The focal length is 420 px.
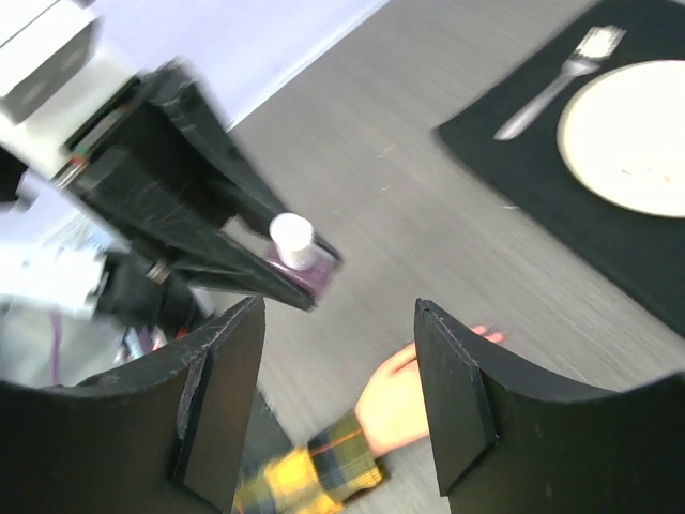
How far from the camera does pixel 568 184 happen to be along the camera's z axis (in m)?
0.48

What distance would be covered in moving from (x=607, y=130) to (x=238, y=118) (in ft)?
1.79

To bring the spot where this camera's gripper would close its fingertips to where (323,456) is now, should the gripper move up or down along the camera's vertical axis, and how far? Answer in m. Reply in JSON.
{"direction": "down", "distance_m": 0.174}

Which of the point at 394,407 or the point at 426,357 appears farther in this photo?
the point at 394,407

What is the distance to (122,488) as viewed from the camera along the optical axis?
0.205 ft

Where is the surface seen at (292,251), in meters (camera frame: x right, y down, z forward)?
(-0.023, -0.002, 0.185)

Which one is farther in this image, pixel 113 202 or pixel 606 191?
pixel 606 191

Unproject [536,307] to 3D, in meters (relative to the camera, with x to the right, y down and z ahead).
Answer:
(0.207, 0.055, 0.448)

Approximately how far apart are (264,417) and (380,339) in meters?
0.16

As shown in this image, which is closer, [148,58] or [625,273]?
[625,273]

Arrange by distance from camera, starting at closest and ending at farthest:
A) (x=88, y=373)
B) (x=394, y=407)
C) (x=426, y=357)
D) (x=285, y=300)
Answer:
(x=426, y=357) < (x=285, y=300) < (x=394, y=407) < (x=88, y=373)

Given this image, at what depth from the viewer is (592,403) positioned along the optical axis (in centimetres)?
4.4

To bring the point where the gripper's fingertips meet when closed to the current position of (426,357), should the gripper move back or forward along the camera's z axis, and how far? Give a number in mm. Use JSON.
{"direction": "back", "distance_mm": 29}

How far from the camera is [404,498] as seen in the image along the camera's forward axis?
415mm

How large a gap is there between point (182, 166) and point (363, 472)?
12.84 inches

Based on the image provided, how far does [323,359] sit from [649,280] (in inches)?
13.95

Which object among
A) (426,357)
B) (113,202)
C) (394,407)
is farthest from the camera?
(394,407)

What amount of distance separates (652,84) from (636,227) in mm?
192

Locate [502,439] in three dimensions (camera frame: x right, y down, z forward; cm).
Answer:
(2.4, 2.8, 6.3)

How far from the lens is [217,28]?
0.64 meters

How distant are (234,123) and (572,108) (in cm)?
50.9

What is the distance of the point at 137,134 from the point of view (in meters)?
0.19

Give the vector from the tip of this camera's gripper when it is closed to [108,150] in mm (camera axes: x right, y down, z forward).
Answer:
(-94, -61, 21)

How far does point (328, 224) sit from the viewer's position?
1.869 feet

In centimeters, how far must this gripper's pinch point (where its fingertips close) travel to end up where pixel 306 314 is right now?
38.4

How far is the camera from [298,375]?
19.64 inches

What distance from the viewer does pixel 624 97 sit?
50.0 cm
